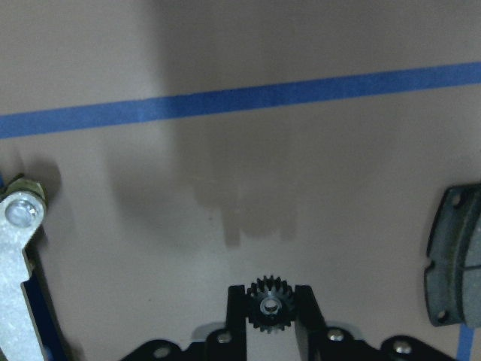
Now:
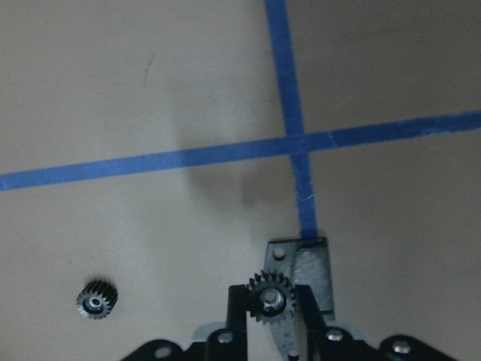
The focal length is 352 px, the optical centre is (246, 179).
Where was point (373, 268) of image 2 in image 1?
out of view
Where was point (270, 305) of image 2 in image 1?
moved
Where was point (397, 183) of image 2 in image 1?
out of view
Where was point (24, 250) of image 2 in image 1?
[150, 206]
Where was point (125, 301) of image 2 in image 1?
[267, 262]
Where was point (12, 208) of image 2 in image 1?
[142, 151]
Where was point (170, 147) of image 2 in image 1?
[356, 70]
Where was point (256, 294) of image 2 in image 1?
on the gripper
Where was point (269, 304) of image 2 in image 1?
moved
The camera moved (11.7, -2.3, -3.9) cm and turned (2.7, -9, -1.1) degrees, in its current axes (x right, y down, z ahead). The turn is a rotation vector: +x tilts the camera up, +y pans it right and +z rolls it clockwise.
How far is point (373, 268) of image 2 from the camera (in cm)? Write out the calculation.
In image 1: out of view, so can't triangulate
Depth ≈ 20.9 cm
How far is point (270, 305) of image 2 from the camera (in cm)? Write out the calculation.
In image 1: it moved, so can't triangulate
Depth ≈ 15.0 cm
